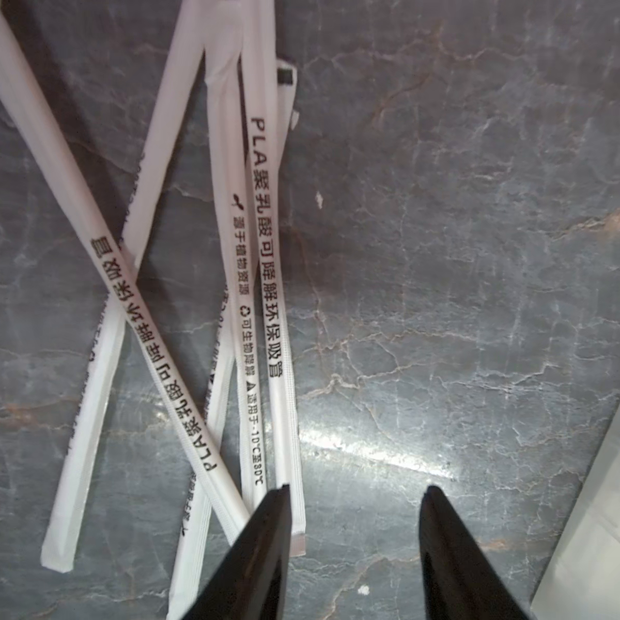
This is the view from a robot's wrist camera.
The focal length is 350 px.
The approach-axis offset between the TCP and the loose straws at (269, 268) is 6.5 centimetres.
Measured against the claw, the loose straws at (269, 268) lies left.
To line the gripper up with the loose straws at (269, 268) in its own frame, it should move 3.2 centimetres to the left and 3.9 centimetres up.
